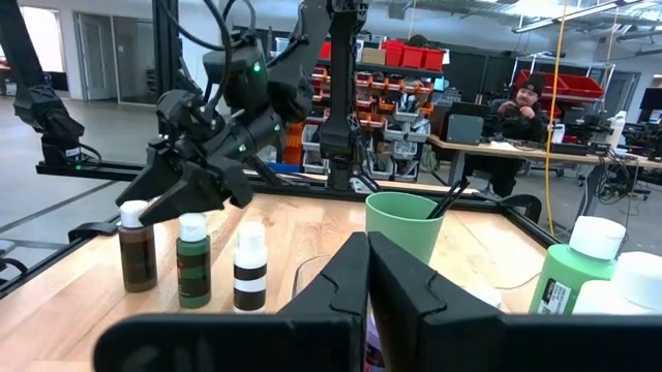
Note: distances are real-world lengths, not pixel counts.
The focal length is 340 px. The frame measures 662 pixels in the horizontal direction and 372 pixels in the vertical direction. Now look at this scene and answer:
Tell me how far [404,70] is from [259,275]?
2009 millimetres

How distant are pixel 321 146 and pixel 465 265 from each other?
0.358m

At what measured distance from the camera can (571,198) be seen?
11.357ft

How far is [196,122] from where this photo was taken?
0.352 meters

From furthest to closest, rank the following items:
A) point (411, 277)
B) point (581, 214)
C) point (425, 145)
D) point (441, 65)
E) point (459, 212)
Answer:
1. point (581, 214)
2. point (425, 145)
3. point (441, 65)
4. point (459, 212)
5. point (411, 277)

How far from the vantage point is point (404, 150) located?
2209 mm

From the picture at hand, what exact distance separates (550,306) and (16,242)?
2640mm

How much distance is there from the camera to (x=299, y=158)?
2.422 m

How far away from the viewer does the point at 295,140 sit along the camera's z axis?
2435 millimetres

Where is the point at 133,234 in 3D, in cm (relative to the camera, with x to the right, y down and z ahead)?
(-20.8, 4.7, 34.8)

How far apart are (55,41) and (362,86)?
15.013 ft

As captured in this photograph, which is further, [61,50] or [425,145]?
[61,50]

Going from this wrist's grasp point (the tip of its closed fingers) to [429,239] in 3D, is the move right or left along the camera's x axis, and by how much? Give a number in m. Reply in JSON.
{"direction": "right", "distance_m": 0.088}

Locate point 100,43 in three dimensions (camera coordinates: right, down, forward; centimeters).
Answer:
(-317.8, -197.5, 455.5)

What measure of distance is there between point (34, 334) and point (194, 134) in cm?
23.1

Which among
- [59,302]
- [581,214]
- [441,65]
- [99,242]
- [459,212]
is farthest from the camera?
[581,214]

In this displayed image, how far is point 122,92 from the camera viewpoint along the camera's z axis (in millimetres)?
4797

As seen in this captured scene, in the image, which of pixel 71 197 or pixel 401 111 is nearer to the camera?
pixel 401 111

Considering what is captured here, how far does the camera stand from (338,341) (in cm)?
3.5

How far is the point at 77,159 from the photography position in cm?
70.9

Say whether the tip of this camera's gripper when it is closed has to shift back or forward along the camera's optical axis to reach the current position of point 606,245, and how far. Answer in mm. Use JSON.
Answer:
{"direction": "forward", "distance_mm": 116}

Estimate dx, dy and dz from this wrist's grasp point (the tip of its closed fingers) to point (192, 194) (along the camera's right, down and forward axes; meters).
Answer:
(-0.154, -0.012, 0.233)

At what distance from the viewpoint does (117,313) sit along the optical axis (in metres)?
0.335

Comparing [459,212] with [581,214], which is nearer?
[459,212]

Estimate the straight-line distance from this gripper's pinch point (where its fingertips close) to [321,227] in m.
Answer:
0.471

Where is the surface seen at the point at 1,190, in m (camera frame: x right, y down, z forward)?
(-2.589, 0.017, 2.609)

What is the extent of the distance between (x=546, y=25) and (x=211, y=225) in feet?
16.625
